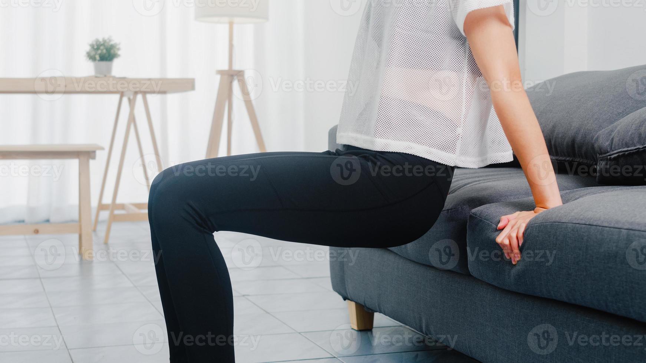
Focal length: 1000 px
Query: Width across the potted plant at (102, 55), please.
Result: Looks like 0.5 feet.
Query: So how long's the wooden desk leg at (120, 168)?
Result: 2.2 feet end to end.
